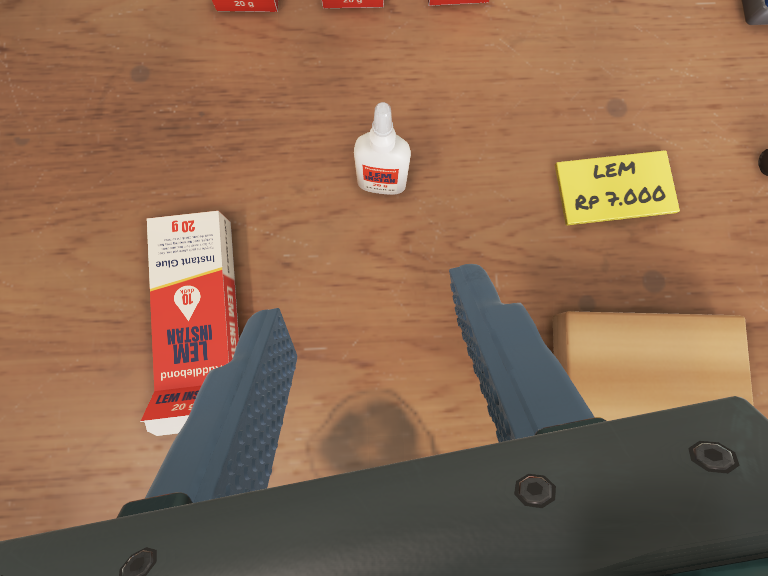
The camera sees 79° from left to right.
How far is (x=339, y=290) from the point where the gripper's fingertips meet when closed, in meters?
0.130

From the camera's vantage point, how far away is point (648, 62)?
0.305 m

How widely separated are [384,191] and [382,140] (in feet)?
0.193

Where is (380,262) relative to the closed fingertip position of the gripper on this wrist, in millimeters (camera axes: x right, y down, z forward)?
(2, -24, 131)

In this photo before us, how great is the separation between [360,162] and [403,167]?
0.023 metres

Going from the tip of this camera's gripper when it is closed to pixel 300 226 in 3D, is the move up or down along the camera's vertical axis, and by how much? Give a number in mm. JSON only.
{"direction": "up", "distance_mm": 46}

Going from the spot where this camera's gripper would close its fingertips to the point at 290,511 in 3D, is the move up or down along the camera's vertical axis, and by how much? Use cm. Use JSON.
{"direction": "down", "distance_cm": 2.1}

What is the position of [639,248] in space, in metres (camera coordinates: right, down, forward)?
(0.156, -0.024, 0.286)

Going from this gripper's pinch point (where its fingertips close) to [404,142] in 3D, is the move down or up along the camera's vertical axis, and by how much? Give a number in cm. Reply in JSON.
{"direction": "up", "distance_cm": 8.3}

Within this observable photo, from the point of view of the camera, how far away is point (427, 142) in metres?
0.295

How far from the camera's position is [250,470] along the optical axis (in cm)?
10.1

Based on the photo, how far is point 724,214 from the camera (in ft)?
0.952

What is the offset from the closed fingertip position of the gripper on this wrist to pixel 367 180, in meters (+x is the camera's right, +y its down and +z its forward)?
(-0.005, -0.070, 0.117)

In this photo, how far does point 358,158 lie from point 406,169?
28mm

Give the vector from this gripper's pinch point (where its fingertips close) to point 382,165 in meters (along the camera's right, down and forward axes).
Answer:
(0.004, -0.073, 0.093)

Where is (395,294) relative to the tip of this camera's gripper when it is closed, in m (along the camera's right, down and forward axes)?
(0.011, -0.005, 0.128)

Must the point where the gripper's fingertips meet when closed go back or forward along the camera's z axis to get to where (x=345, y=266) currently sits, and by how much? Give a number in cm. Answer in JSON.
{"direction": "forward", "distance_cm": 13.0}

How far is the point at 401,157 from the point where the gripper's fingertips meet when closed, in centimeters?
11.6

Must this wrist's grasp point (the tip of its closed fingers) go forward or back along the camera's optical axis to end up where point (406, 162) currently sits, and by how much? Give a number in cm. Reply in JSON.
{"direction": "forward", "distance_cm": 9.3}

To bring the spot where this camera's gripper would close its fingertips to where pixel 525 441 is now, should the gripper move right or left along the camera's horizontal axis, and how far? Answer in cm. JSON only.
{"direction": "right", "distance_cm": 2.3}
